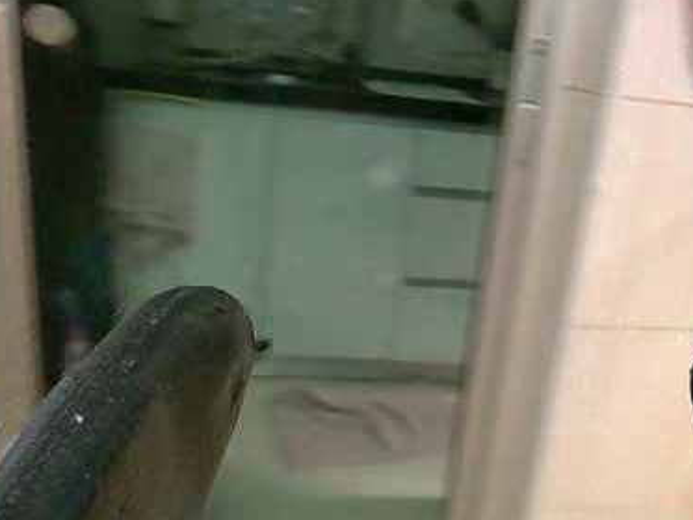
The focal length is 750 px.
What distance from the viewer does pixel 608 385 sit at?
2.871 ft

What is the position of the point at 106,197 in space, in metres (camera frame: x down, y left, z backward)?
(-0.079, 0.303, -0.999)

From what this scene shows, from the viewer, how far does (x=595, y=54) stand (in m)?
0.82

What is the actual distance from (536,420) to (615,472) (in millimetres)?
122

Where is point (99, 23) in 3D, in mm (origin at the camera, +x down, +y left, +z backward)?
(-273, 282, -907)

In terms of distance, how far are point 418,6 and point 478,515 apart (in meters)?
0.68

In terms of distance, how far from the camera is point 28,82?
896mm

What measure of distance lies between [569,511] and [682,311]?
0.961 feet

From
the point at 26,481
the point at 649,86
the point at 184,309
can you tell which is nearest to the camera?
the point at 26,481

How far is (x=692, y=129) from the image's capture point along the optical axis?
0.80m

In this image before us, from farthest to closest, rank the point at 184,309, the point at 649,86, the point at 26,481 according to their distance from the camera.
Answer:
1. the point at 649,86
2. the point at 184,309
3. the point at 26,481

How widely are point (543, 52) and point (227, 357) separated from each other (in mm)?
872

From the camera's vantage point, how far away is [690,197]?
0.82 m

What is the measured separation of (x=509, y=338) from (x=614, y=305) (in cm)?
14.3

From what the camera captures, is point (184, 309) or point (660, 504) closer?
point (184, 309)

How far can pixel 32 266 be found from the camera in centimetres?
93.6

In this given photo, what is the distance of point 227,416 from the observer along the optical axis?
9.7 centimetres

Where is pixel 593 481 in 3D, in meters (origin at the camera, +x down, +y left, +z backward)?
(0.278, -0.309, -0.915)

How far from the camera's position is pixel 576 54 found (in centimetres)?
84.8

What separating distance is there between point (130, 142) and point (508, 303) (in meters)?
0.51

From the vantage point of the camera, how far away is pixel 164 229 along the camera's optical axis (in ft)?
3.33

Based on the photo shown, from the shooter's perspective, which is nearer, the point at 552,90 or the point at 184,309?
the point at 184,309

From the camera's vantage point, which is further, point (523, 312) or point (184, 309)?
point (523, 312)
